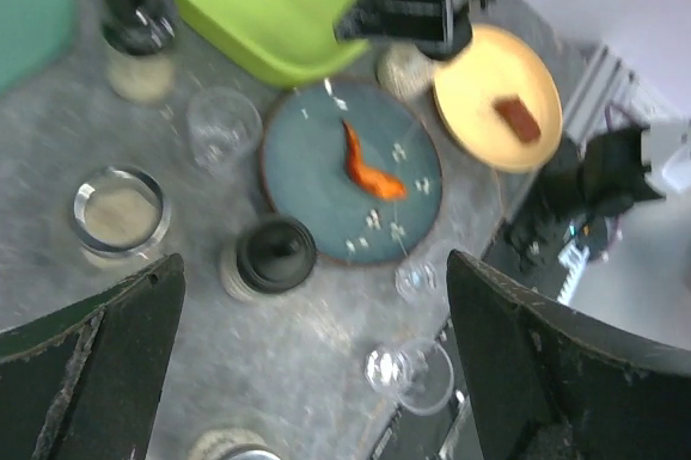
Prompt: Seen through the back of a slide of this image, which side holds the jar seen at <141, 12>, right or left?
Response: right

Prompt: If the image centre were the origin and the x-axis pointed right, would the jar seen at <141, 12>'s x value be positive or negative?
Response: negative

